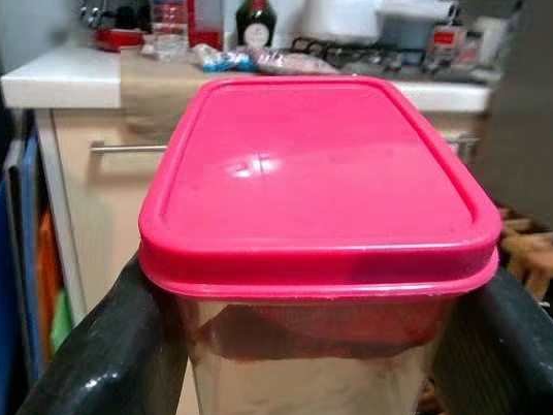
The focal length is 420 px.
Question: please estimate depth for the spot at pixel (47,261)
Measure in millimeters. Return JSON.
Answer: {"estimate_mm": 572}

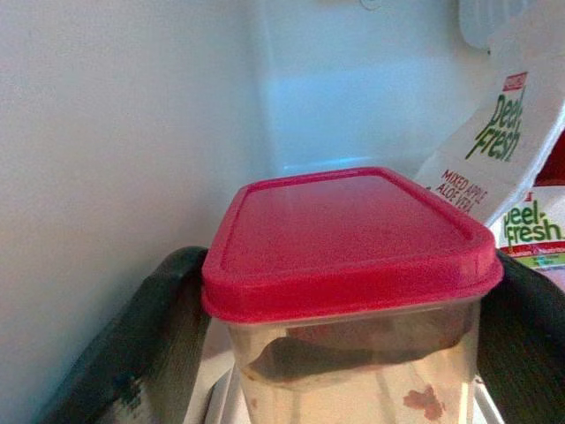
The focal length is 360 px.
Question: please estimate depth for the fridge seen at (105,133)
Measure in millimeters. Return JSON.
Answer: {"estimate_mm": 78}

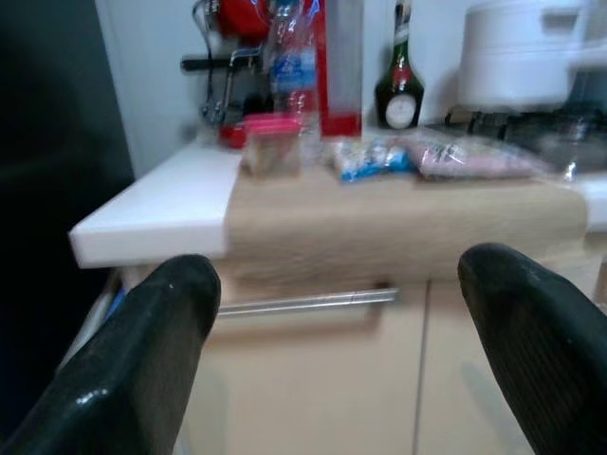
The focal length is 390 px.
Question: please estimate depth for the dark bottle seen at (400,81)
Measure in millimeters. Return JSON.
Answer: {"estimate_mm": 724}

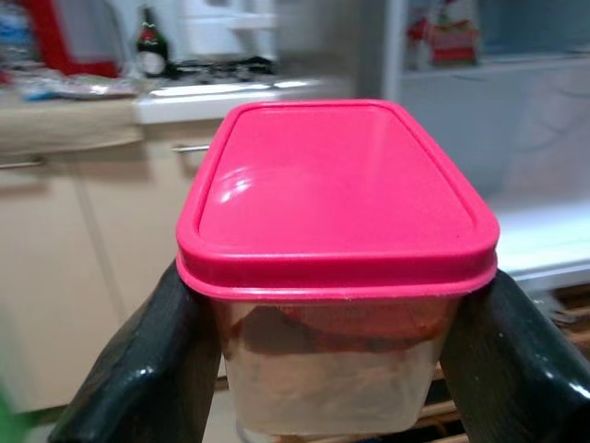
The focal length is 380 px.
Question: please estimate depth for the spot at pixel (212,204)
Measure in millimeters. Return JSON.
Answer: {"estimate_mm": 80}

